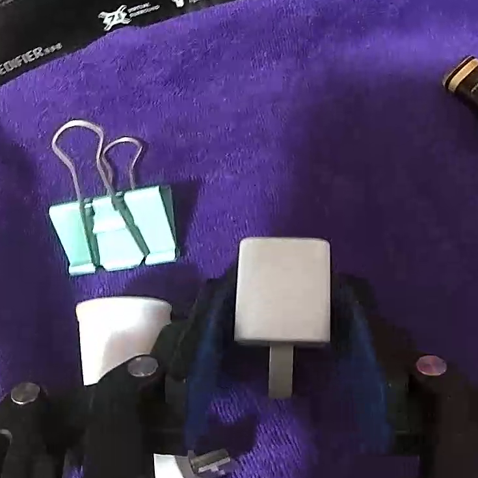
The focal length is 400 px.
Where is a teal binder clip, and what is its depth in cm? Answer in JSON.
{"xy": [114, 222], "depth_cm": 12.3}
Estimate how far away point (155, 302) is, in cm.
10.5
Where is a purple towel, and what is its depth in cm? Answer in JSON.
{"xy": [325, 127], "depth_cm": 15.8}
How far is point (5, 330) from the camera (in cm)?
9.6
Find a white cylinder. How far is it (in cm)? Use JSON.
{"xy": [117, 333], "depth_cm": 9.7}
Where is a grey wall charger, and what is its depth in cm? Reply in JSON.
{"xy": [283, 297], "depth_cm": 10.3}
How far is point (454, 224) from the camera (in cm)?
13.9
